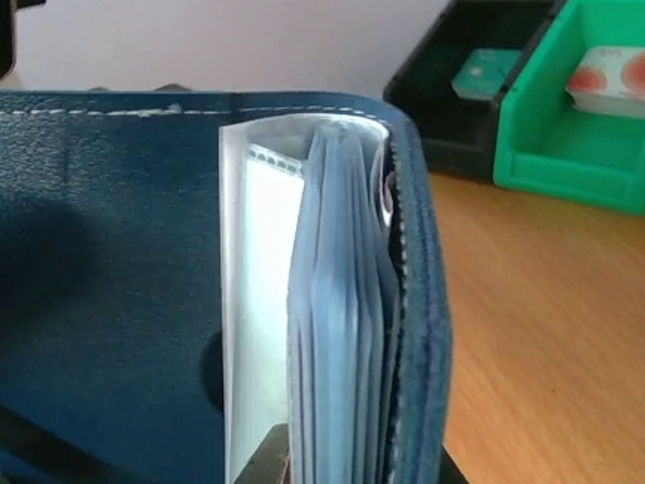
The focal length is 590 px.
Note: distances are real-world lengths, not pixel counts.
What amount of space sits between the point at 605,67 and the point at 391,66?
27.3cm

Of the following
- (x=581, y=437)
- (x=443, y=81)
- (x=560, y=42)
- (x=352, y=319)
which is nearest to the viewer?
(x=352, y=319)

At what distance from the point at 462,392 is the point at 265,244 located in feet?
1.160

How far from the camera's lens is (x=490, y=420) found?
1.291ft

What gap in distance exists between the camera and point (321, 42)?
0.655 metres

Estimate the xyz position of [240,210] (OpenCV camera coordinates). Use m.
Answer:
(-0.014, -0.005, 0.099)

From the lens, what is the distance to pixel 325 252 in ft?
0.219

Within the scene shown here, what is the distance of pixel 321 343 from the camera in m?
0.062

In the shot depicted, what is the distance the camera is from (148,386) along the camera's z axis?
0.122 metres

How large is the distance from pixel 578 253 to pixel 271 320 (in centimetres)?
39.8

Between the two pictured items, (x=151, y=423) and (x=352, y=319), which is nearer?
(x=352, y=319)

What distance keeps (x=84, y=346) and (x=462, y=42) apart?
0.557 metres

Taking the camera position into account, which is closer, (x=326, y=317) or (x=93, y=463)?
(x=326, y=317)

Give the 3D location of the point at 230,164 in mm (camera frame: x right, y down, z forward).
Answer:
(-16, -13, 100)

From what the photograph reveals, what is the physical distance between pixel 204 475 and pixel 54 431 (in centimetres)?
3.5

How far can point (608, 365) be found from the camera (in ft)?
1.246

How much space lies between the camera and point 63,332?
121mm

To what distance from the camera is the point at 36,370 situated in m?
0.122

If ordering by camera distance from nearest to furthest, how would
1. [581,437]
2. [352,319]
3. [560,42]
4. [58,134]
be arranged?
[352,319] < [58,134] < [581,437] < [560,42]

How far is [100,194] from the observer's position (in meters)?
0.112

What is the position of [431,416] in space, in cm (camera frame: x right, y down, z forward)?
(1.1, 1.8, 6.0)

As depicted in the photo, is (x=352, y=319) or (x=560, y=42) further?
(x=560, y=42)

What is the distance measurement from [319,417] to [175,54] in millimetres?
597
